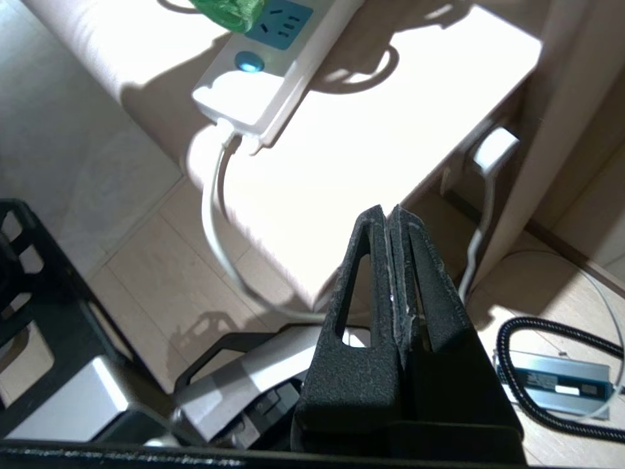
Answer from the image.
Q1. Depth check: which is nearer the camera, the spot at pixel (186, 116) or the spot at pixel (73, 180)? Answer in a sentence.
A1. Of the spot at pixel (186, 116) and the spot at pixel (73, 180), the one in front from the camera's view is the spot at pixel (186, 116).

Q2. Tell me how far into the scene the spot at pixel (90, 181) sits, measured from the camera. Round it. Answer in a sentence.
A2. The depth at the spot at pixel (90, 181) is 126 cm.

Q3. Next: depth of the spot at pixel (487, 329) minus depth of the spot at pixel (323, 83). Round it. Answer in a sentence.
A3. Relative to the camera, the spot at pixel (487, 329) is deeper than the spot at pixel (323, 83) by 65 cm.

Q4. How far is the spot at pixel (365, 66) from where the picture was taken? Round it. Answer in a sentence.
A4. The spot at pixel (365, 66) lies at roughly 26 cm from the camera.

